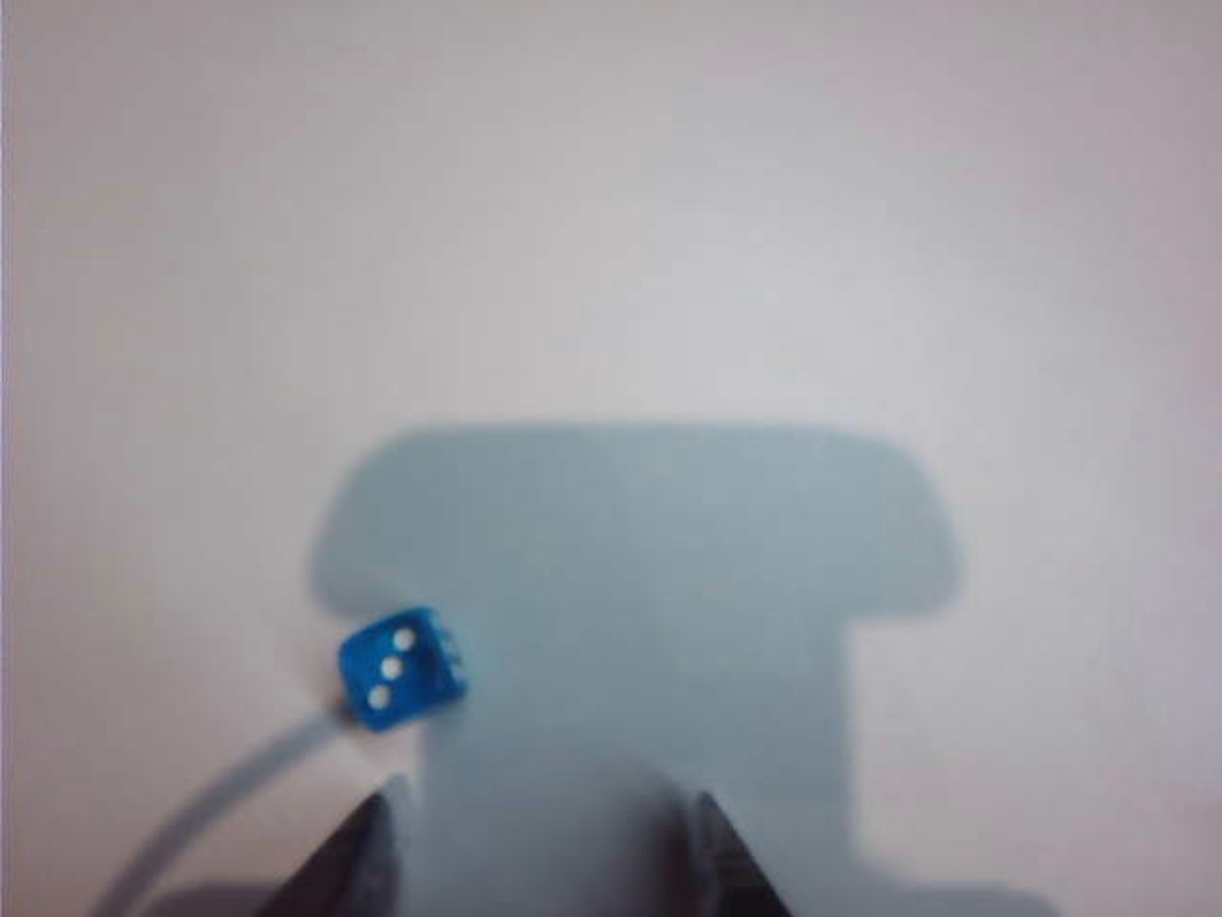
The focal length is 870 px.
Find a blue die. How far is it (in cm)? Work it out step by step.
Pixel: (401, 663)
Endpoints: (346, 690), (453, 644)
Size in the image = √((453 - 346)² + (690 - 644)²) = 116 px
Physical size ≈ 1.3 cm
Distance from the camera = focal length × physical size / size in the image = 870 × 1.3 / 116 = 9.8 cm
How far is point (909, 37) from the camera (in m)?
0.136
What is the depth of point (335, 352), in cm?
12.4
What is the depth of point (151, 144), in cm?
13.4
